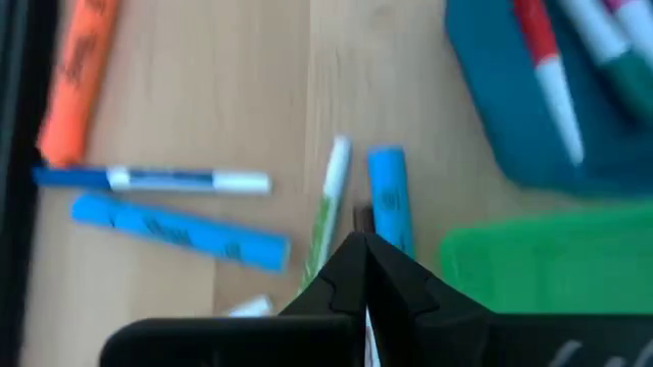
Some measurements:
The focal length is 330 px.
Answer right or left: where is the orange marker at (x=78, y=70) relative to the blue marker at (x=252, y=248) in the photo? Left.
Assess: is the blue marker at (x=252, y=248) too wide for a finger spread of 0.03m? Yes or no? No.
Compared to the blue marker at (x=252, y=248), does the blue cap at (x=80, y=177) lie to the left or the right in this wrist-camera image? Left.
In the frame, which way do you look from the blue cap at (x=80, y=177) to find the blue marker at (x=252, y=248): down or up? Down.
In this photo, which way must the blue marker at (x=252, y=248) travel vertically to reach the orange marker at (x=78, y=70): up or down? Up.
